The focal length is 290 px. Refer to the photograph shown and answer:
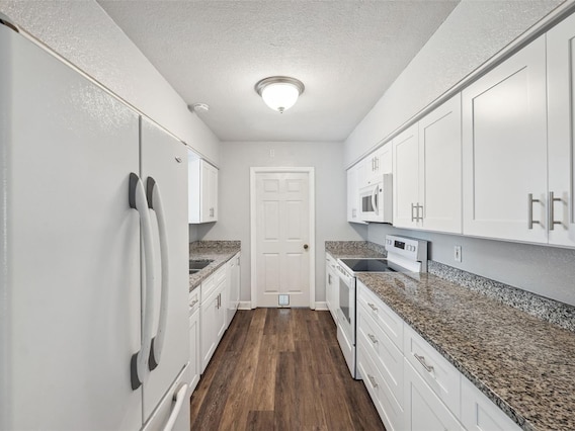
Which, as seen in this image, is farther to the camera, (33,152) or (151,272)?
(151,272)

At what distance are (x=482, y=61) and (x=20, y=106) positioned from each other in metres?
1.66

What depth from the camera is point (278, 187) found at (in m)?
4.26

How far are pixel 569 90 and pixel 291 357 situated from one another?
8.96 feet

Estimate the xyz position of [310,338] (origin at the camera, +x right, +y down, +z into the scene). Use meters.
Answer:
(0.26, 1.38, 3.21)

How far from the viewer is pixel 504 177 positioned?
1199 millimetres

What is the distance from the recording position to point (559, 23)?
96cm

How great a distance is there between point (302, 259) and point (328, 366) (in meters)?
1.82

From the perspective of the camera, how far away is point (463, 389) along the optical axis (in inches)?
39.2

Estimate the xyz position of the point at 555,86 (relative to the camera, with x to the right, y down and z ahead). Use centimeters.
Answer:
(91, -44, 97)

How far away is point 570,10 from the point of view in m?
0.92

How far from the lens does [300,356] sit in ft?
9.18

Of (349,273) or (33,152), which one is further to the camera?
(349,273)

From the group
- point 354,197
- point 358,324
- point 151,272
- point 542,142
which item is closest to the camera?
point 151,272

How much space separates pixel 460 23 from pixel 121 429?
2158mm

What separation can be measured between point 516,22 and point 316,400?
8.15ft

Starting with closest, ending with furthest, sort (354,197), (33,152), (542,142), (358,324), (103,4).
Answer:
(33,152), (542,142), (103,4), (358,324), (354,197)

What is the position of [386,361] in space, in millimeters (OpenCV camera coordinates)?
(602, 892, 1736)

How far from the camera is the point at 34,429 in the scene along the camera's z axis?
1.71ft

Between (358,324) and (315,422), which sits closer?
(315,422)

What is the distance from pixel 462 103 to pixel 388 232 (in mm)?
1976

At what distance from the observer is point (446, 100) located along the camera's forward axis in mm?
1637

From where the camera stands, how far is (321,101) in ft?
8.96
